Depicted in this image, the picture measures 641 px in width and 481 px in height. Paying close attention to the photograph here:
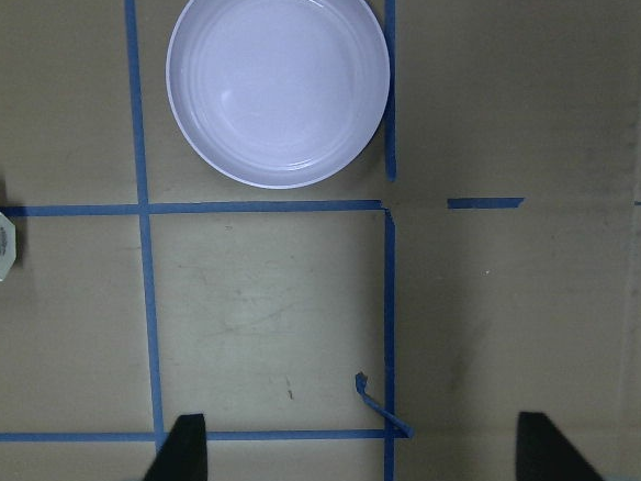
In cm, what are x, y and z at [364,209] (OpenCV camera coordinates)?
(4.3, -3.0, 49.3)

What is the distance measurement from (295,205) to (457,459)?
317 millimetres

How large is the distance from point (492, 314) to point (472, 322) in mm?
21

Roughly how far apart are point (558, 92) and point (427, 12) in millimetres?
144

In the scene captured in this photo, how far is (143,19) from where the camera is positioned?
1.529 feet

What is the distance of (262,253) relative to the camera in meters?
0.502

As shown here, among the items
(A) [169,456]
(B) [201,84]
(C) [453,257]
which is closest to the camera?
(A) [169,456]

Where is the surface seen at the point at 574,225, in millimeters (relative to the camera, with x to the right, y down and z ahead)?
(248, -15, 493)

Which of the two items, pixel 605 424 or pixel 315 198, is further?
pixel 605 424

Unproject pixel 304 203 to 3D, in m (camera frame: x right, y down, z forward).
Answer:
(-0.015, -0.036, 0.493)

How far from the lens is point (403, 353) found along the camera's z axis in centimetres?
51.8

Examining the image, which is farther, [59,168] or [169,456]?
[59,168]

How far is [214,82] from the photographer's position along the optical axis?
46.8 cm

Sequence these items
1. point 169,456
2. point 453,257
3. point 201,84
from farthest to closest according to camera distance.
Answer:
point 453,257
point 201,84
point 169,456

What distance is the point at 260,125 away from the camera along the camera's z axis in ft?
1.562

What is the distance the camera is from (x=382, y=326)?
51.3cm

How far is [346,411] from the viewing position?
0.529 meters

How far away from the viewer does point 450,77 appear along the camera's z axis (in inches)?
18.53

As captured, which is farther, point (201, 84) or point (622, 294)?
point (622, 294)

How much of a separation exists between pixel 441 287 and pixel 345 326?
10.4 centimetres

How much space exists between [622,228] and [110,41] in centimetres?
52.1

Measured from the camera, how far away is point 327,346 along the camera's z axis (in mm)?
517

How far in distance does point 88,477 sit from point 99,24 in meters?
0.461
